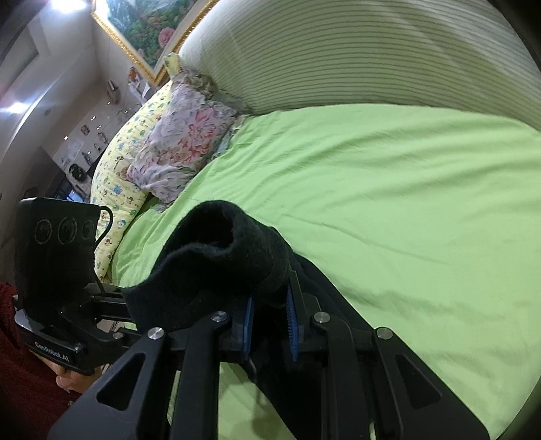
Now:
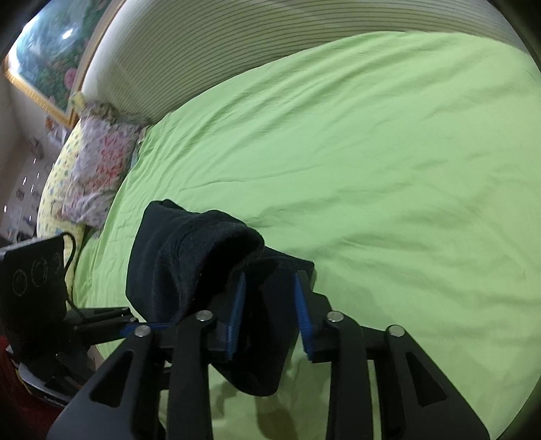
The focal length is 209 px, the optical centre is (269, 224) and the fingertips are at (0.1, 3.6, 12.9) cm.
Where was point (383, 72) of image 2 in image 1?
[518, 177]
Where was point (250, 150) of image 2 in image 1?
[380, 208]
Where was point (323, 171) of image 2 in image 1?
[449, 271]
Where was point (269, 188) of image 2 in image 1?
[393, 265]
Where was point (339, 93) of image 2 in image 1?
[477, 184]
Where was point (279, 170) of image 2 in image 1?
[407, 249]
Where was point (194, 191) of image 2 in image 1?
[302, 225]
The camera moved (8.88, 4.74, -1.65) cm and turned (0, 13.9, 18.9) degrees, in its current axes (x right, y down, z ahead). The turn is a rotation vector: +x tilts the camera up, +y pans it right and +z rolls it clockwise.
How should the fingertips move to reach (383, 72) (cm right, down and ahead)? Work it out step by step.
Match in image 1: (518, 177)
Lens distortion: too large to triangulate
Depth ≈ 17.4 cm
Right of the camera ≈ 13.8 cm
Down from the camera ≈ -18.4 cm
Offset = (right, down, depth) - fingertips = (13.8, -18.4, 17.4) - (0.1, 3.6, 12.9) = (13.7, -22.0, 4.5) cm
Between the fingers? no
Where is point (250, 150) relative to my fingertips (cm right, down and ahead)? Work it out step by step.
Match in image 1: (380, 208)
Lens distortion: too large to triangulate
Depth ≈ 27.0 cm
Right of the camera ≈ -2.6 cm
Down from the camera ≈ -10.0 cm
Offset = (right, down, depth) - fingertips = (-2.6, -10.0, 27.0) - (0.1, 3.6, 12.9) = (-2.7, -13.6, 14.1) cm
Between the fingers? no
